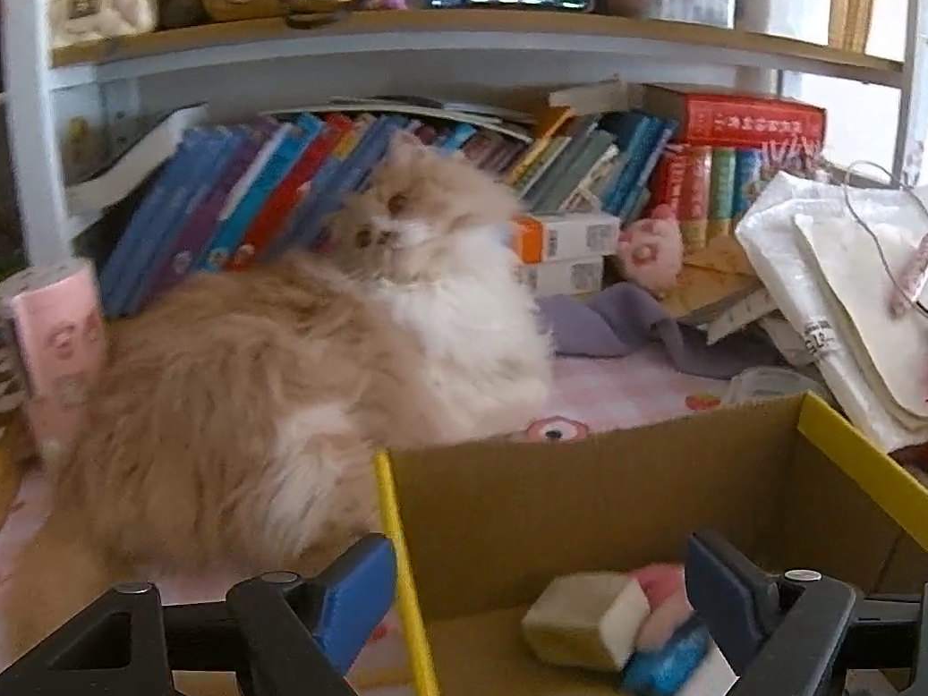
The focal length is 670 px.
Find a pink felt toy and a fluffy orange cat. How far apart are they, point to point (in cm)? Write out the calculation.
Pink felt toy: pixel (648, 248), depth ≈ 67.0 cm
Fluffy orange cat: pixel (245, 405), depth ≈ 36.7 cm
Offset across the image ≈ 32.0 cm
Depth offset = 67.0 − 36.7 = 30.3 cm
Straight-line distance = √(offset across the image² + depth offset²) = √(32.0² + 30.3²) = 44.1 cm
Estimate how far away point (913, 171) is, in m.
0.705
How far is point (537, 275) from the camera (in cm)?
66.6
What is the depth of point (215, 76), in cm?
68.3
